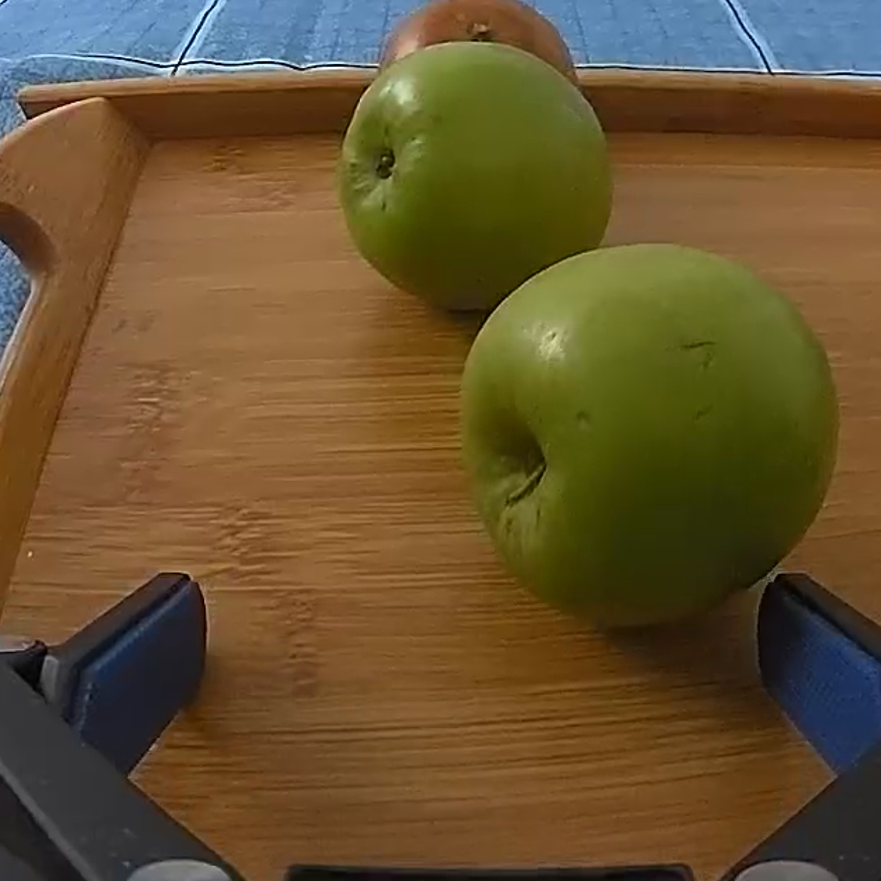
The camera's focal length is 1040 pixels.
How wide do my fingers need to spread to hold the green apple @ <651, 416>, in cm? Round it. I'd estimate 6 cm.
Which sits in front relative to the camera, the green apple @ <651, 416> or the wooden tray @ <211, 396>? Pretty sure it's the green apple.
